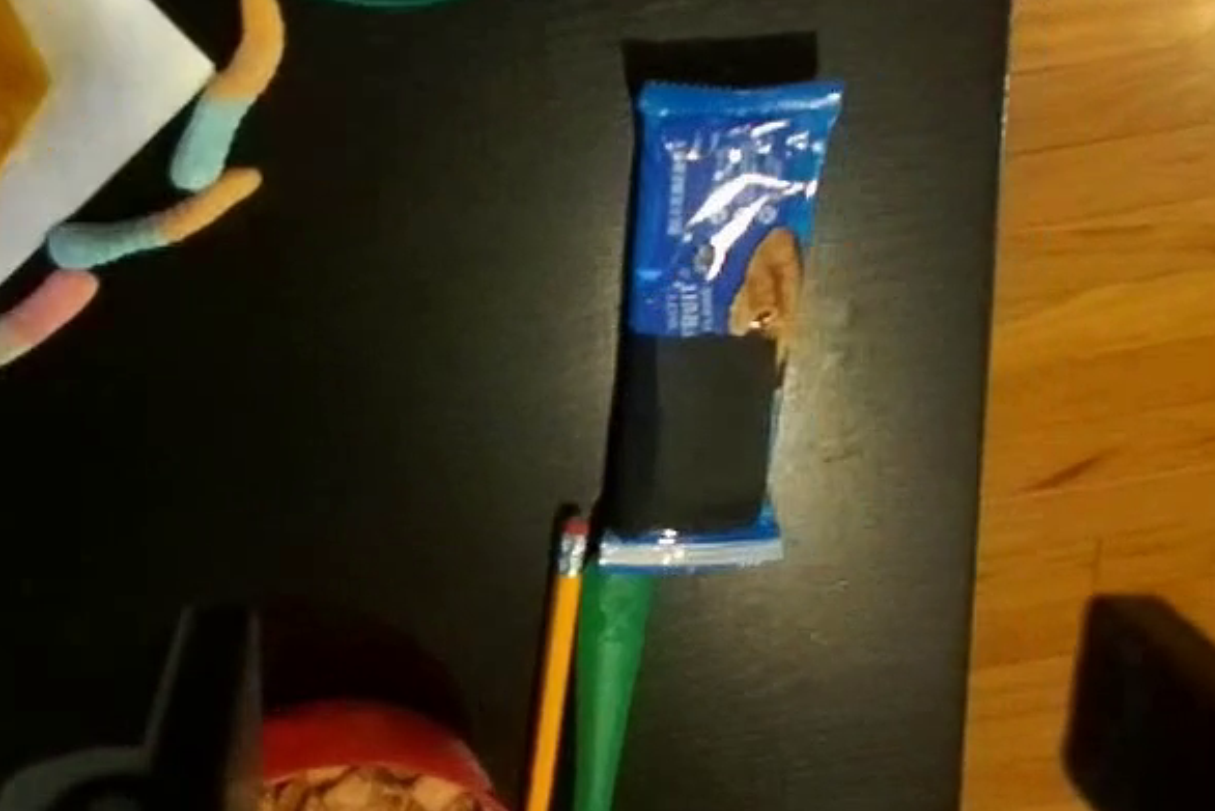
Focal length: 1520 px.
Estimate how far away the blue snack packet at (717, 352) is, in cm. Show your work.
Real span ~ 13.1 cm
Edge pixels: (699, 568), (740, 91)
Span in the image = sqrt((740 - 699)**2 + (568 - 91)**2) = 479 px
Depth = focal length * real span / span in the image = 1520 * 13.1 / 479 = 41.6 cm
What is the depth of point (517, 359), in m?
0.425
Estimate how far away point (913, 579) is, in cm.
47.7
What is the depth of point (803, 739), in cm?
50.7
